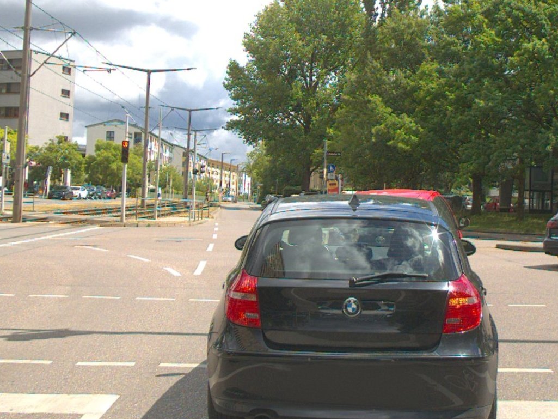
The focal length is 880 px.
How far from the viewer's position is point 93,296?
11622 mm

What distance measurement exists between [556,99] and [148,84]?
3171 centimetres

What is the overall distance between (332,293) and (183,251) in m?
15.8

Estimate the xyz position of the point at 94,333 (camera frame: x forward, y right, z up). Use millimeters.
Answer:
(8947, -1850, -1187)

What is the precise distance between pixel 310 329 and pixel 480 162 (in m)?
34.2

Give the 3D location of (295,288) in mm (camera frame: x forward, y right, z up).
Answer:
(4711, 91, -402)

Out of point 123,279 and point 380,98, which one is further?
point 380,98

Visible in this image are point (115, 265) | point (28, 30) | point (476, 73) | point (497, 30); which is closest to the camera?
point (115, 265)

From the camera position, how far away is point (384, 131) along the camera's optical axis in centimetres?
4504

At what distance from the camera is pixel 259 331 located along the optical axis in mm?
4828

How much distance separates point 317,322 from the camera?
4.61 meters

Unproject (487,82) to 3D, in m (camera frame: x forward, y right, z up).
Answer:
(36.86, 8.85, 5.15)

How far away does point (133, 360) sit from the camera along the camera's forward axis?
300 inches

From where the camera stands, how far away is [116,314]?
10215 millimetres

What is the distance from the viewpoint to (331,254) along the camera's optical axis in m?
6.15

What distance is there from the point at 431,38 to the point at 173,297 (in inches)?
1564

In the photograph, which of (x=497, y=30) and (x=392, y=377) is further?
(x=497, y=30)

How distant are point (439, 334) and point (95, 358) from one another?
3868 millimetres

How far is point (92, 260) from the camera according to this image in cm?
1759

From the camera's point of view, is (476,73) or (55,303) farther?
(476,73)

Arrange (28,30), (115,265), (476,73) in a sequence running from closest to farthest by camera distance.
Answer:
(115,265), (28,30), (476,73)

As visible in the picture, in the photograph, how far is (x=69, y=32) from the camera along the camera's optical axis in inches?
1313

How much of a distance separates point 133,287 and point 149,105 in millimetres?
51395
